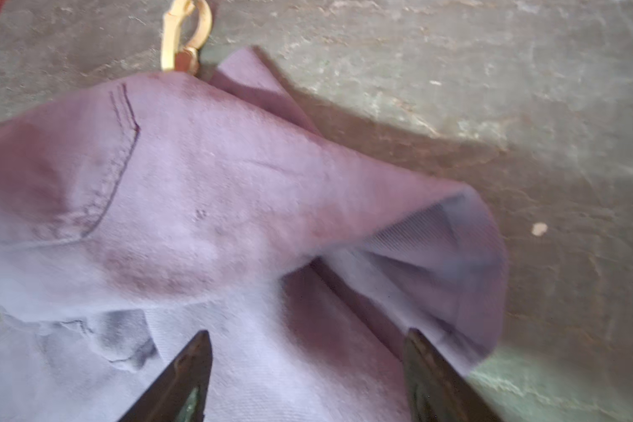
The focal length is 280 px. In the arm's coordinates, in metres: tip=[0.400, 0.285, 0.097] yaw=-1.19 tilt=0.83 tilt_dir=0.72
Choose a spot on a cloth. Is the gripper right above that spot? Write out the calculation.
Cloth: at (161, 209)
Spot straight below the gripper: (337, 326)
Gap right in the image ~ -0.084 m
Gap up in the image ~ 0.055 m
Image right, in the arm's axes = (cos(yaw), sin(yaw)) = (cos(-1.19), sin(-1.19)) = (0.372, -0.928)
Image up, in the arm's axes = (-sin(yaw), cos(yaw)) = (0.928, 0.372)
Move = gap right * image right + gap up * image up = -0.084 * (0.372, -0.928) + 0.055 * (0.928, 0.372) = (0.020, 0.098) m
Goal = tip + move = (0.400, 0.285) + (0.020, 0.098) = (0.420, 0.383) m
Length of the move = sqrt(0.020**2 + 0.098**2) = 0.100 m
Lined up (within 0.02 m)? 0.100 >= 0.02, so no
